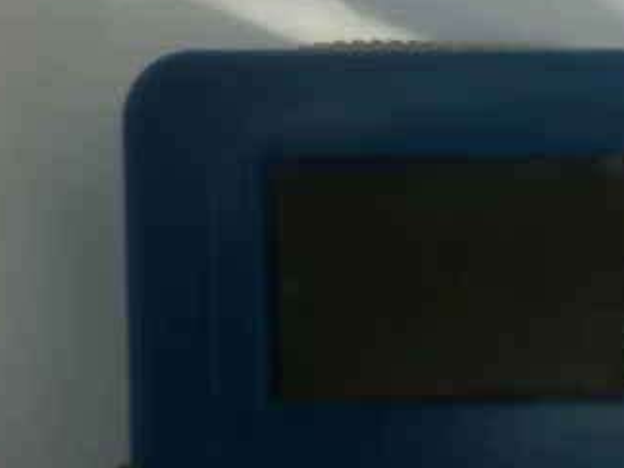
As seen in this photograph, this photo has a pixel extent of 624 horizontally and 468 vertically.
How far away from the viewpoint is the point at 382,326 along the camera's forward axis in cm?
9.2

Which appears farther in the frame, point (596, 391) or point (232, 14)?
point (232, 14)

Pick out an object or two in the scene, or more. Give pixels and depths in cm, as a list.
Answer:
- eraser [447,403]: 9.3 cm

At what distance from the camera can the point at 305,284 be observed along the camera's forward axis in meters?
0.092

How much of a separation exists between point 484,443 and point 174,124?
3.5 centimetres

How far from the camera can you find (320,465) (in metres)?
0.094

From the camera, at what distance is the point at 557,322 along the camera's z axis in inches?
3.63

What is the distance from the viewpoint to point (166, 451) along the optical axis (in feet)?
0.306

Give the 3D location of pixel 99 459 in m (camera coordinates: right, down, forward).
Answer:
(-0.027, 0.028, 0.149)

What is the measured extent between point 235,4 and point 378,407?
0.233 ft

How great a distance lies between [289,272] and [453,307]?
0.043 feet

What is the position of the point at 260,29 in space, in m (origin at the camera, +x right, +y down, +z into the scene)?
(-0.006, -0.025, 0.148)

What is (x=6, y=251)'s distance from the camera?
0.149 meters

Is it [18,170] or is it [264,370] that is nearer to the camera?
[264,370]

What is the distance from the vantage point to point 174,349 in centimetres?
9.3

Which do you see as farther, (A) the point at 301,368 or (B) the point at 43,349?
(B) the point at 43,349

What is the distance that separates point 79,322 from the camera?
149 millimetres
